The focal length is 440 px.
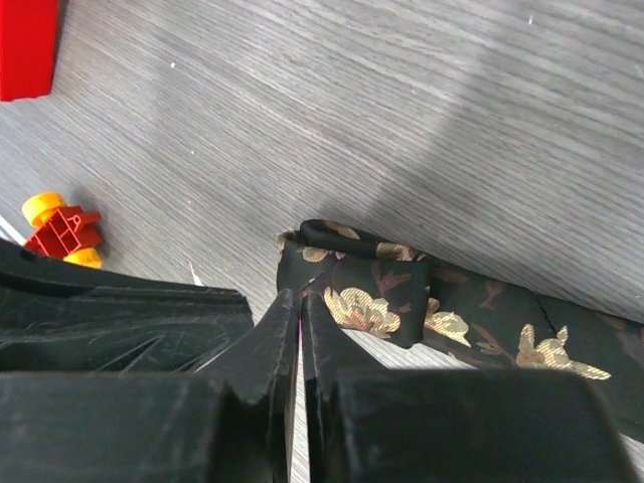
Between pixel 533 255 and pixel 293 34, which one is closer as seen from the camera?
pixel 533 255

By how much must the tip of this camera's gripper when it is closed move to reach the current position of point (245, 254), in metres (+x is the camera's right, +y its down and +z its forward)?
(-0.035, -0.013, 0.091)

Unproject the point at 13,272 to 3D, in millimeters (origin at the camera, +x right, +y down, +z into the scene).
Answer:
(-98, 10, 134)

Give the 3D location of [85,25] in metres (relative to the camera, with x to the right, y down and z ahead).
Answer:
(-0.140, -0.127, 0.251)

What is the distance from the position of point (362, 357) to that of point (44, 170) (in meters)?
0.339

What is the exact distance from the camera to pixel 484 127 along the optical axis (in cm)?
15.5

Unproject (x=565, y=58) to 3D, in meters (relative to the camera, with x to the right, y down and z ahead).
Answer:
(0.075, -0.057, 0.137)

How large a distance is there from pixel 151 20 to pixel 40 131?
15.5cm

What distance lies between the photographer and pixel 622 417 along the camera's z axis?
0.484 feet

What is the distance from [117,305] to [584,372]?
0.162m

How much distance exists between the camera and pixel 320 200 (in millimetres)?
202

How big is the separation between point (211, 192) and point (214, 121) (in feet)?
0.129

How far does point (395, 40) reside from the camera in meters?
0.162

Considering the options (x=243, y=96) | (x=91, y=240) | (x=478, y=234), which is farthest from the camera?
(x=91, y=240)

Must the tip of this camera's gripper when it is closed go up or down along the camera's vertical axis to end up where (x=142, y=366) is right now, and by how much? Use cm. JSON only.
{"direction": "down", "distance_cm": 2.7}

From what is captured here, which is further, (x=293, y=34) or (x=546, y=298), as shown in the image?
(x=293, y=34)

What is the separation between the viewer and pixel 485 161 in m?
0.159

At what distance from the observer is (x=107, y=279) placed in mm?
154

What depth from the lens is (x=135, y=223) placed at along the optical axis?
0.941 feet

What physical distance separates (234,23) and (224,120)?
45 millimetres

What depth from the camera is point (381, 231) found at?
0.624 feet

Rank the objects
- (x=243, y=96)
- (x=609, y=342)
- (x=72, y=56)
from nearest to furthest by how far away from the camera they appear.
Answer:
(x=609, y=342), (x=243, y=96), (x=72, y=56)

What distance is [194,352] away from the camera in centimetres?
16.9

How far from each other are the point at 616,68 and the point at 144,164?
0.773ft

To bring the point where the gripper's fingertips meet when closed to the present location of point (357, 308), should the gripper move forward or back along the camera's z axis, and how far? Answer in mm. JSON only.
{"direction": "forward", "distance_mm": 20}

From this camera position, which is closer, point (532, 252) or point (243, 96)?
point (532, 252)

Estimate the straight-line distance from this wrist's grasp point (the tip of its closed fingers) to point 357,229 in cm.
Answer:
5.7
